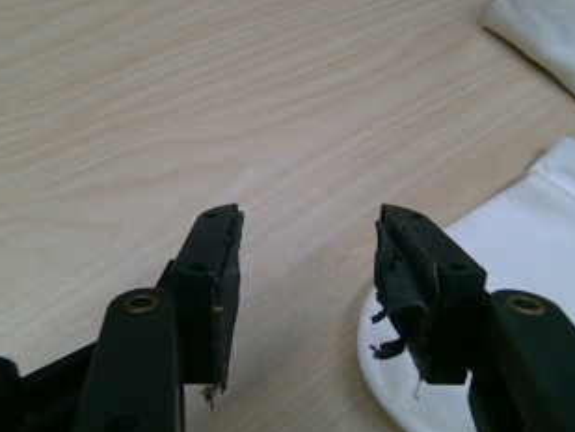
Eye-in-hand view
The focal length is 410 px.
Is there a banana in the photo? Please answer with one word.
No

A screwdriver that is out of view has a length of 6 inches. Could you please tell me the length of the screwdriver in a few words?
6 inches

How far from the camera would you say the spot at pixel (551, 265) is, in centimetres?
About 16.7 centimetres.

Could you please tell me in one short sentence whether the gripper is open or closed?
The gripper is open.

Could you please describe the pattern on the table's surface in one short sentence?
The table has a light wood-grain pattern.

